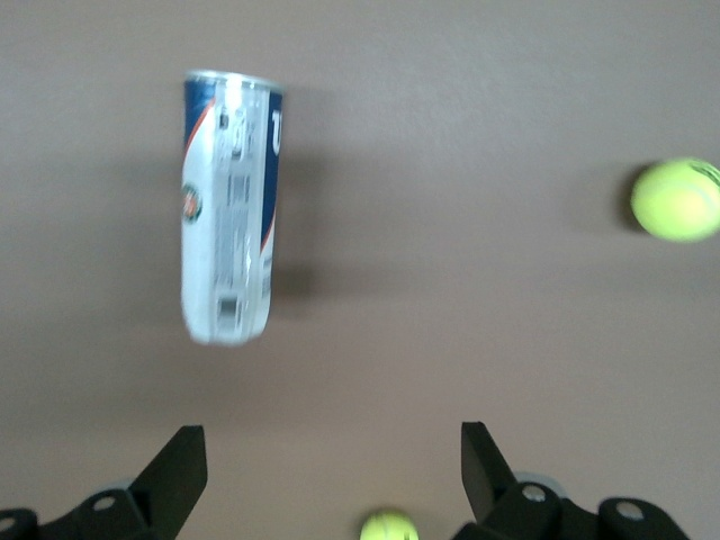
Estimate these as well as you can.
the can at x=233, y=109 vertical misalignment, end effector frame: Up: 6.2 inches
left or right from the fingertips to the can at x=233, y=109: Left
